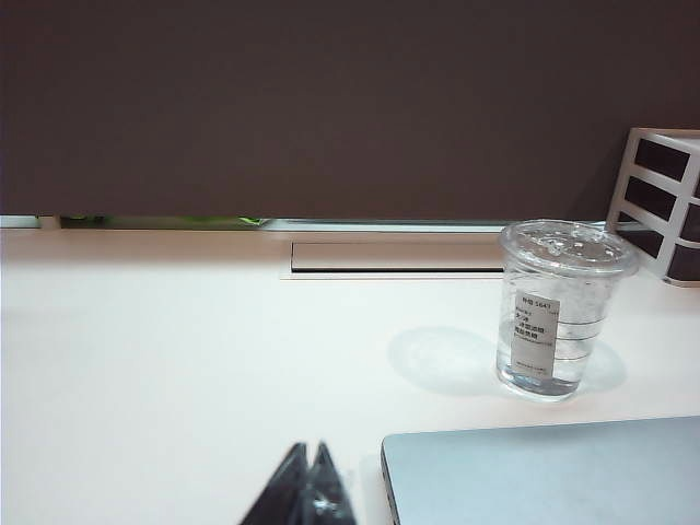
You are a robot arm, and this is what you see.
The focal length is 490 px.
[request] Which way should the camera pan to bring the laptop to the centre of the view, right or left?
(A) right (B) left
[reply] A
[request] If the camera panned left, would the cup lid's distance from the centre of the view grow?
(A) yes (B) no
[reply] A
